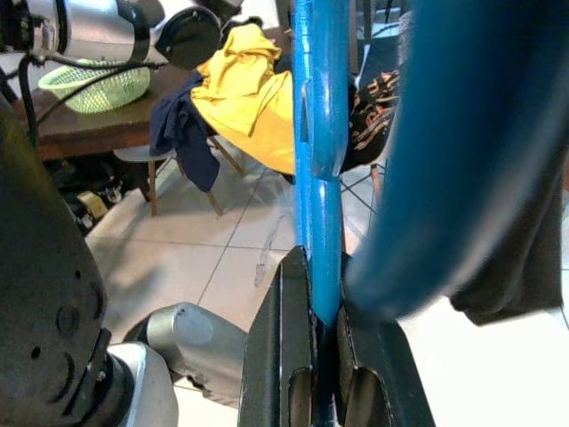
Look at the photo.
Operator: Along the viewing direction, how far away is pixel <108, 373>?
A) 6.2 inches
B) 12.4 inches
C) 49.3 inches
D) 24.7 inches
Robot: B
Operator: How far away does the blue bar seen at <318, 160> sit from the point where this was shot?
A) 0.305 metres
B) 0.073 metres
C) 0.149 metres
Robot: B
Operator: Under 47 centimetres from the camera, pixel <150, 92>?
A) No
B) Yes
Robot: A
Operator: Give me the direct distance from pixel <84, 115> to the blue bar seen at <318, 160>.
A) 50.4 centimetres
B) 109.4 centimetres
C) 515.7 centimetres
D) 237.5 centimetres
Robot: B
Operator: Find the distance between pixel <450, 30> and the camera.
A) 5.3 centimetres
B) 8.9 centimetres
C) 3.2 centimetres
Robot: A
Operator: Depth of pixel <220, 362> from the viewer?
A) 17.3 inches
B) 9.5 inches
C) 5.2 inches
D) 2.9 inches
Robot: A
